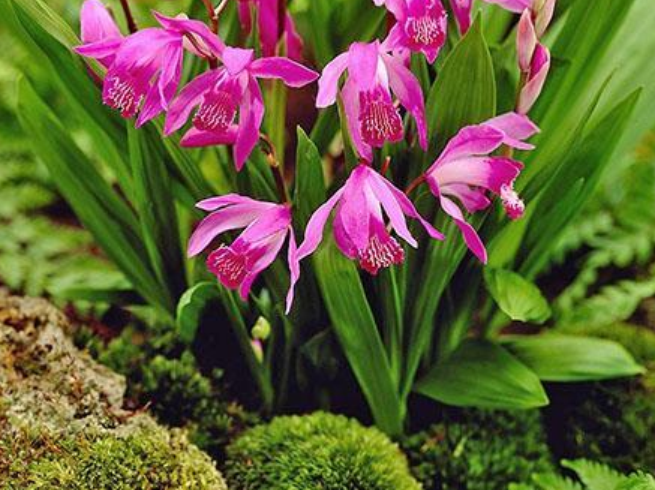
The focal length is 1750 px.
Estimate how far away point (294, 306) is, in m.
0.862
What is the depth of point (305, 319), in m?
0.871
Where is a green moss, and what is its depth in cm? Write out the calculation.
Location: (317, 456)
Edge pixels: (228, 453), (405, 460)
Apparent span = √((405 − 228)² + (460 − 453)²) = 177 px
Physical span ≈ 8.6 cm
Distance from the camera = focal length × physical span ÷ apparent span = 1750 × 8.6 ÷ 177 = 85.0 cm
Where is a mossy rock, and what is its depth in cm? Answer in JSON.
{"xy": [625, 408], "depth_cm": 94.8}
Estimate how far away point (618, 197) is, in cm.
110.2
